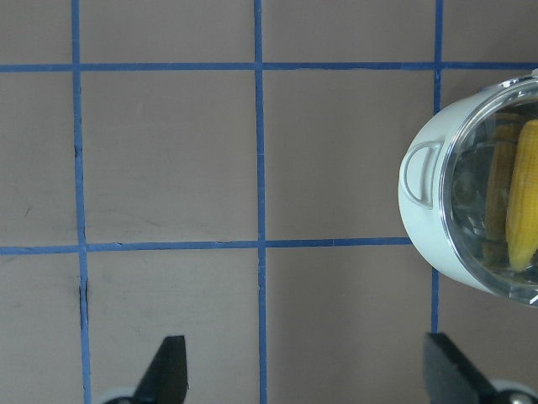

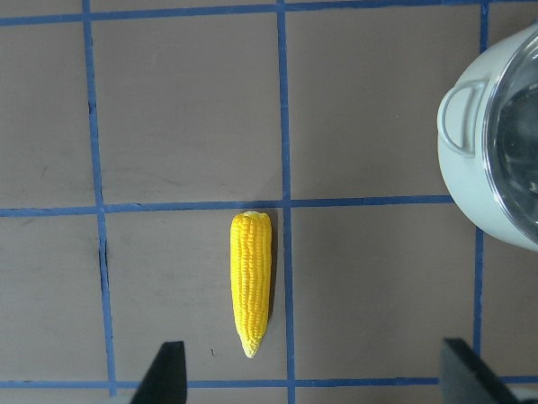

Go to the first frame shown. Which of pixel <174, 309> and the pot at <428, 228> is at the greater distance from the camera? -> My answer is pixel <174, 309>.
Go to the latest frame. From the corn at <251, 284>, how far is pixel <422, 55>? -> ~0.344 meters
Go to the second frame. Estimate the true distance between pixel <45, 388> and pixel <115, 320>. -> It comes to 0.140 meters.
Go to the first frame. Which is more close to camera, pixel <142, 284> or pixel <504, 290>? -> Pixel <504, 290> is closest.
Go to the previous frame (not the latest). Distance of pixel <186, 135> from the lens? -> Approximately 0.521 meters.
